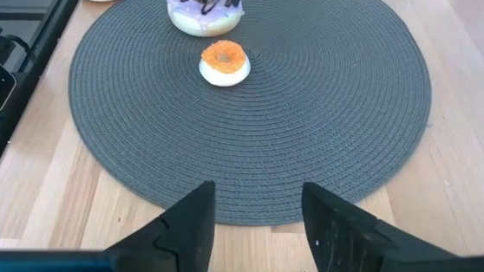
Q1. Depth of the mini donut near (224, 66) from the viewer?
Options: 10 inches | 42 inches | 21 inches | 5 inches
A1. 10 inches

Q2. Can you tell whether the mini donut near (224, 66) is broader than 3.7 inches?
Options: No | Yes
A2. No

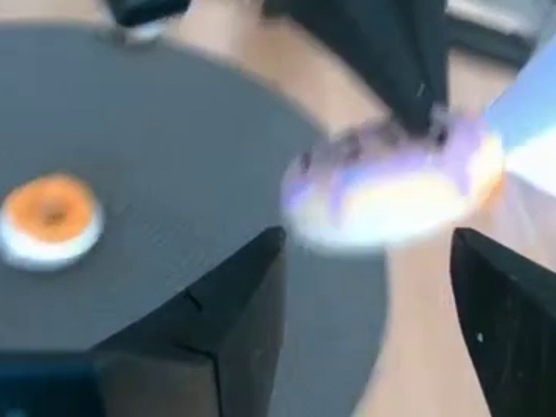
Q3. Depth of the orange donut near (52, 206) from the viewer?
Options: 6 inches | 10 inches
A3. 10 inches

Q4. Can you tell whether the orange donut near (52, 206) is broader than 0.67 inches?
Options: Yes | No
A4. Yes

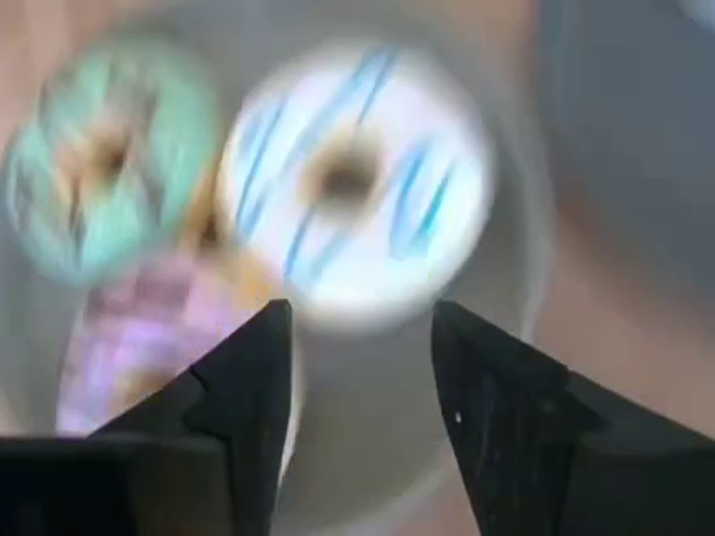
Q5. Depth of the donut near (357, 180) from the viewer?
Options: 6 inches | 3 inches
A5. 6 inches

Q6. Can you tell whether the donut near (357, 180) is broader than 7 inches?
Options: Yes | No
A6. No

